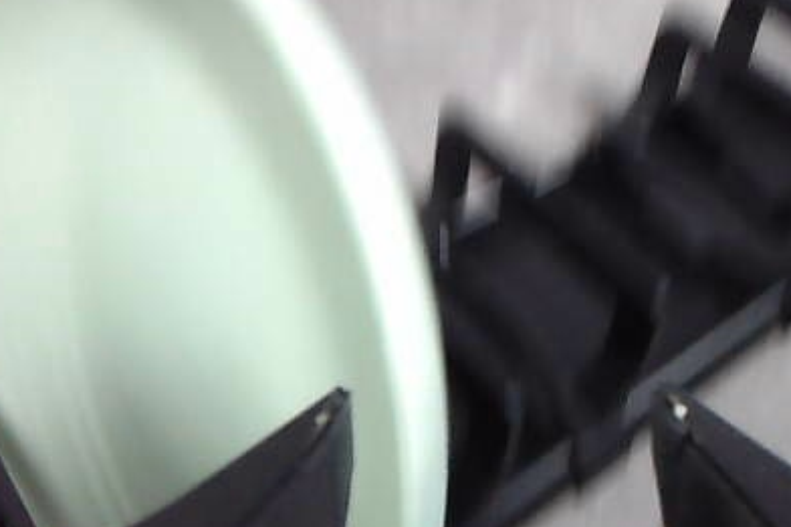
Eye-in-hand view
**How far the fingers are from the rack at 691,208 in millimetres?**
Roughly 259mm.

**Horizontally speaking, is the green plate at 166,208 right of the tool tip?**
No.

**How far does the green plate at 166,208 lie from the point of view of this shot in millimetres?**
Roughly 223mm.

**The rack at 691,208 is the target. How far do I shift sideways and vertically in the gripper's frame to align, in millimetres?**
Right: 77mm and down: 52mm.

